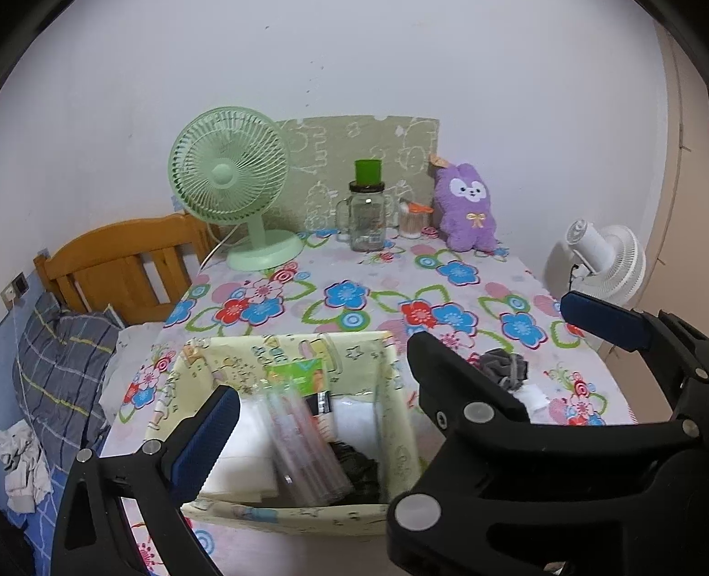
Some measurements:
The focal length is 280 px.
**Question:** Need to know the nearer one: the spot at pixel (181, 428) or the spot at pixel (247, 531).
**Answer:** The spot at pixel (181, 428)

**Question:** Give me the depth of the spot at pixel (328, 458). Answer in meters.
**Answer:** About 0.174 m

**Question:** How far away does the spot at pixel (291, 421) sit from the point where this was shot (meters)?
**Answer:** About 0.185 m

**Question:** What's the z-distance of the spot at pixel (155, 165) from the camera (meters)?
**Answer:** About 0.548 m

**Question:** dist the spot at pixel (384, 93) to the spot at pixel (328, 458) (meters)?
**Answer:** About 0.671 m

